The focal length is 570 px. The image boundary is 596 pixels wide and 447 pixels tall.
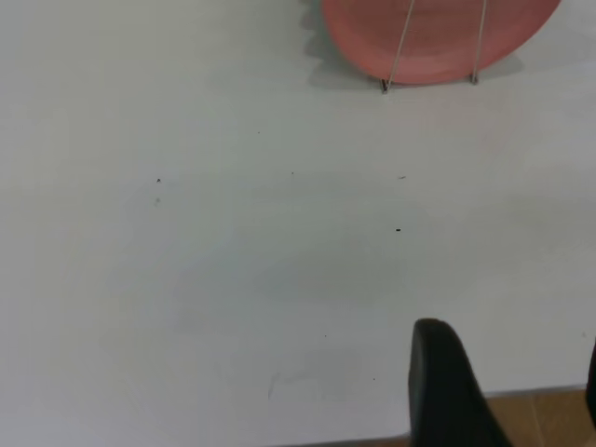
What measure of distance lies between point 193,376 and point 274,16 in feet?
1.201

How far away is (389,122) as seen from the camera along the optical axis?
52.2 centimetres

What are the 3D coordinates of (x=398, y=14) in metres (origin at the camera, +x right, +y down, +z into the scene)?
(0.080, -0.185, 0.490)

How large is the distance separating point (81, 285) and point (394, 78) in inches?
12.83

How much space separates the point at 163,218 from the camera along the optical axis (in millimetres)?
490

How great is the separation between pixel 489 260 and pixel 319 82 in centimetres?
22.9

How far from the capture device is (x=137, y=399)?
425 millimetres

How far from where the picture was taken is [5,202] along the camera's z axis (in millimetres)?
503

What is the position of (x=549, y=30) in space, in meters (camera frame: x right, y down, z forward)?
(0.238, -0.194, 0.558)

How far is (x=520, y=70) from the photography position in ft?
1.769

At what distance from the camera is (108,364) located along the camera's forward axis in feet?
1.435

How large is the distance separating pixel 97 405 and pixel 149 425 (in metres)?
0.043

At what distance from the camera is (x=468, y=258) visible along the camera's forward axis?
1.512ft

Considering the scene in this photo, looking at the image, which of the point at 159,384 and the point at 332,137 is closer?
the point at 159,384

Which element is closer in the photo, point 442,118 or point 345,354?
point 345,354

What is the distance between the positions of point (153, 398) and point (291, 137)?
0.251m

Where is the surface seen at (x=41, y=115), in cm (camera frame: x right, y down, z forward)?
(-24.8, -10.9, 54.3)

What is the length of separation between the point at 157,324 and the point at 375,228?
192 mm

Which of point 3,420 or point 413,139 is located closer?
point 3,420

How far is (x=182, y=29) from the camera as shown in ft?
1.909

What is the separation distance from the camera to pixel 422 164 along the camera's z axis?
50.1 centimetres
